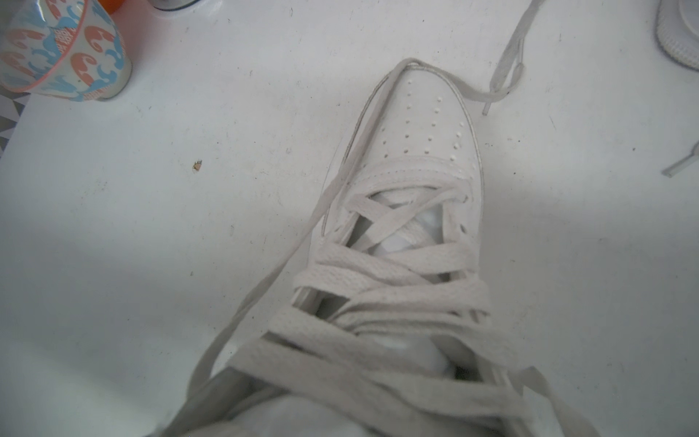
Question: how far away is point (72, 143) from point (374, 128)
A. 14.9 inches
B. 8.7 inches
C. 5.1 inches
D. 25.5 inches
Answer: A

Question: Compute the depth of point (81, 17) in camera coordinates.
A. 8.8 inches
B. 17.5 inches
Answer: A

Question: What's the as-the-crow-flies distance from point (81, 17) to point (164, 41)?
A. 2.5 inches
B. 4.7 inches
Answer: A

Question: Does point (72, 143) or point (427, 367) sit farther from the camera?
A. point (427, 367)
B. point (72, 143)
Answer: B

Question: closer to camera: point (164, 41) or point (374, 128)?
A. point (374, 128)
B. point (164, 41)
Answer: A

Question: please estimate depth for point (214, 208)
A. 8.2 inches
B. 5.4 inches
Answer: A

